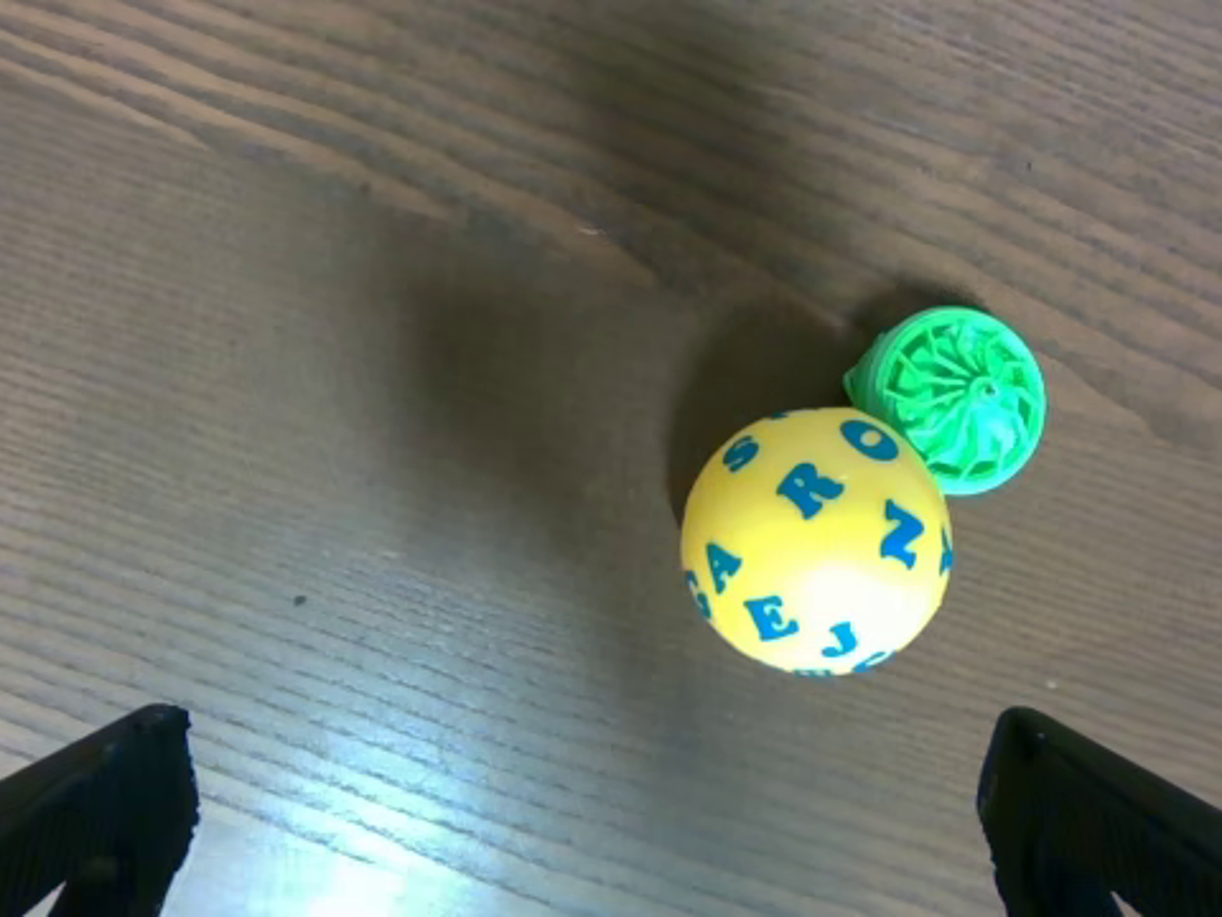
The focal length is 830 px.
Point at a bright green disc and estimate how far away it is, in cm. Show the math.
Position in the image: (945, 378)
Edges: (893, 328), (1027, 458)
Size in pixels = sqrt((1027 - 893)**2 + (458 - 328)**2) = 187 px
Physical size ~ 5.0 cm
Depth = focal length * physical size / size in pixels = 830 * 5.0 / 187 = 22.2 cm
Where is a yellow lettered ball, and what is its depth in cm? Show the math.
Position in the image: (815, 513)
Edges: (683, 541), (950, 541)
Size in pixels = 950 - 683 = 267 px
Physical size ~ 6.1 cm
Depth = focal length * physical size / size in pixels = 830 * 6.1 / 267 = 19.0 cm
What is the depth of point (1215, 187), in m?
0.263
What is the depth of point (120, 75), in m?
0.236
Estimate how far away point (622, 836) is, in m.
0.233
